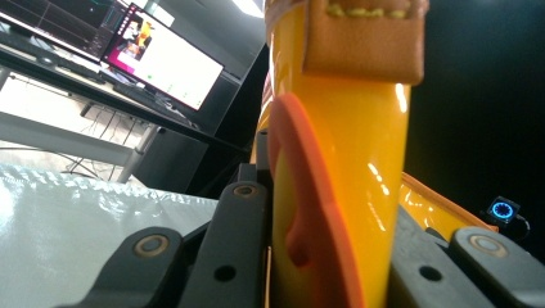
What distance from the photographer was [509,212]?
3.145 ft

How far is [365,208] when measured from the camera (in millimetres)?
54

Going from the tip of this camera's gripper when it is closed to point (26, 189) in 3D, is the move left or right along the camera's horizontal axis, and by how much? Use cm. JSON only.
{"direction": "left", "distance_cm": 26.1}

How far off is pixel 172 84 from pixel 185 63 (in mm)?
149

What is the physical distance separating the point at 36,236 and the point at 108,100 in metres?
0.848

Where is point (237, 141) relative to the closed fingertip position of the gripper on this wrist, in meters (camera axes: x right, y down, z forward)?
(-0.217, -0.070, 1.572)

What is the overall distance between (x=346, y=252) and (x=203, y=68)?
1.863m

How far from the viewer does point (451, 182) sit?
1066 mm

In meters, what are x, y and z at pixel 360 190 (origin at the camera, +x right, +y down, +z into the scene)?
(0.017, 0.007, 0.054)

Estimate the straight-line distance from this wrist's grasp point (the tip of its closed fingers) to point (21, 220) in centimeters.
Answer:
28.2

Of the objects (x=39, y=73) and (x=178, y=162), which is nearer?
(x=39, y=73)

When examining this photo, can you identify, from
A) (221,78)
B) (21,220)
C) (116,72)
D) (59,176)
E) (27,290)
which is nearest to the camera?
(27,290)

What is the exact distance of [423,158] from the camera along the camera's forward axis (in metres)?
1.129

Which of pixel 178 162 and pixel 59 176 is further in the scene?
pixel 178 162

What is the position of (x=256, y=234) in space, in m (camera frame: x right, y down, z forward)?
(-0.004, 0.018, 0.063)

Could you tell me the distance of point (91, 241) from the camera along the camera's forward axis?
277 millimetres

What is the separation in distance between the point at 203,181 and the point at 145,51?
832 millimetres

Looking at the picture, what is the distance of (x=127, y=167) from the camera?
5.974ft

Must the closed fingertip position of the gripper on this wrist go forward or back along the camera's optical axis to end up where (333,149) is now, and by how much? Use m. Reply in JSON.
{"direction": "back", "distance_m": 0.054}

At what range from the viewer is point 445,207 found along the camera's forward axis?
1.176 ft

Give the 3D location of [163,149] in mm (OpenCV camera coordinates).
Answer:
(-798, -34, 2048)

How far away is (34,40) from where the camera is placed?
4.181ft

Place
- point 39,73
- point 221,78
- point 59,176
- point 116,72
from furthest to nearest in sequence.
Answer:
point 221,78
point 116,72
point 39,73
point 59,176

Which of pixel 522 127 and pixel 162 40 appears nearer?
pixel 522 127

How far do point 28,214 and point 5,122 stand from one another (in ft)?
4.893

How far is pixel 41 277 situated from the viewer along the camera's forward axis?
21.6 cm

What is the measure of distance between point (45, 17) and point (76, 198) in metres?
1.348
